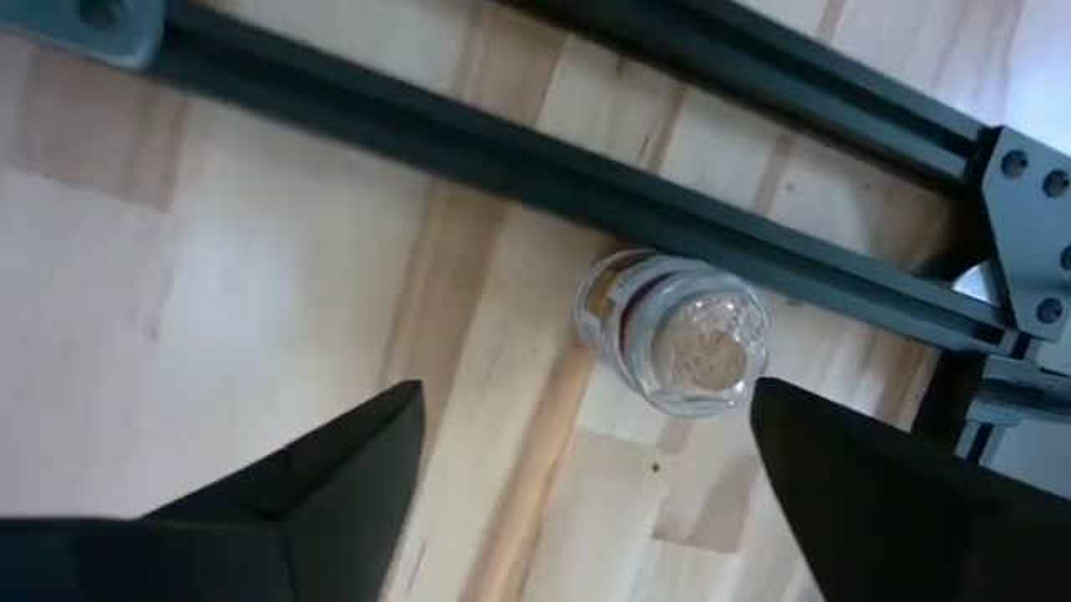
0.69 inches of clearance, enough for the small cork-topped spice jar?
no
